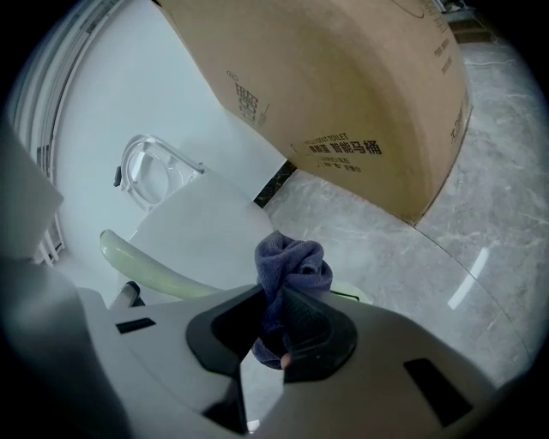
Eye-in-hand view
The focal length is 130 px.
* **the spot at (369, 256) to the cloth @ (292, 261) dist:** 0.248 meters.
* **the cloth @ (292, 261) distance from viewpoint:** 0.107 meters.
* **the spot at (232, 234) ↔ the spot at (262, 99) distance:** 0.372 meters.
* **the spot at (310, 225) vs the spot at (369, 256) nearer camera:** The spot at (369, 256).
